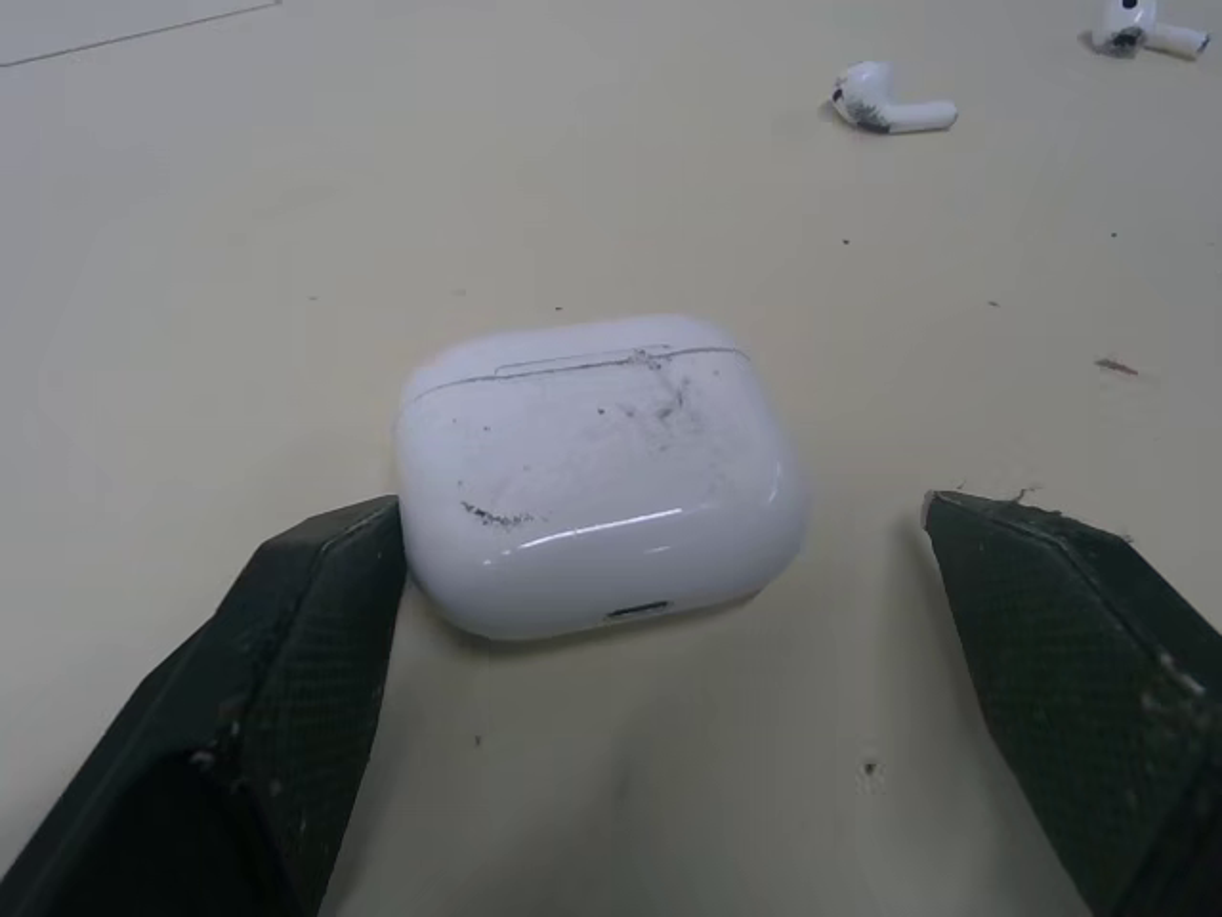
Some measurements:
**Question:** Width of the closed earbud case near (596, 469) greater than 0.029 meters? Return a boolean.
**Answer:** True

